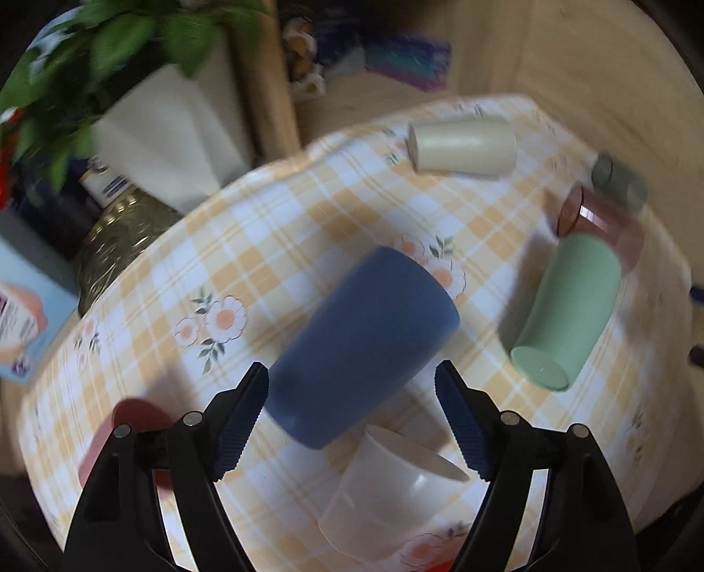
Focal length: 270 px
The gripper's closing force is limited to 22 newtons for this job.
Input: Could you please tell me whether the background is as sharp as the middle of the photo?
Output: No, the background looks softer and blurrier than the middle of the photo.
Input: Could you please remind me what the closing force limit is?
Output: 22 newtons
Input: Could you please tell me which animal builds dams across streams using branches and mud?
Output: The beaver
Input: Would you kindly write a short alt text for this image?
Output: A robot gripper hovers above several colored cups lying on a checked, flowered cloth.
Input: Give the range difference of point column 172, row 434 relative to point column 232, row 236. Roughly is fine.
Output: Depth difference is -7 in.
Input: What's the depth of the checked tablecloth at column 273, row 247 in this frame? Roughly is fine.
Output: The camera is 9 in from the checked tablecloth at column 273, row 247.
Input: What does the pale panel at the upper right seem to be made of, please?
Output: Wood or a wood-look board
